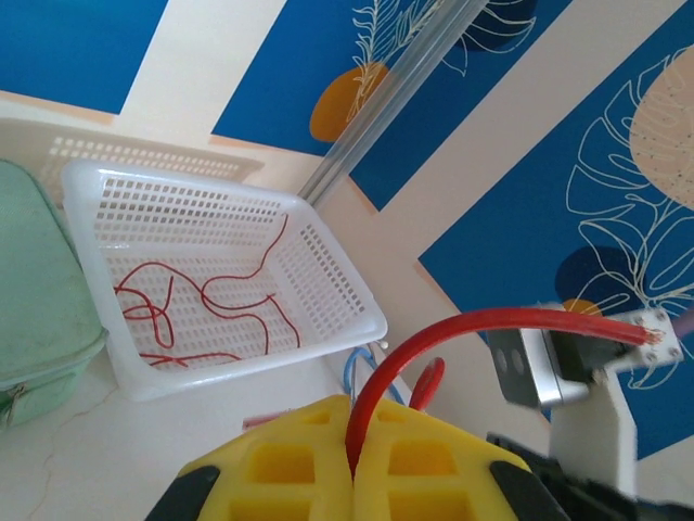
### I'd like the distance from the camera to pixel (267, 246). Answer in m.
Around 0.671 metres.

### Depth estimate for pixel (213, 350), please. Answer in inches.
That's 19.4 inches.

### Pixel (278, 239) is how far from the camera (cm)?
The depth is 67.2 centimetres.

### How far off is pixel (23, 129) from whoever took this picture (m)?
That's 0.427 metres.

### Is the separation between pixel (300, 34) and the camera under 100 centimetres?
Yep

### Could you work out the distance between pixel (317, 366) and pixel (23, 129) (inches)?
Approximately 17.0 inches.

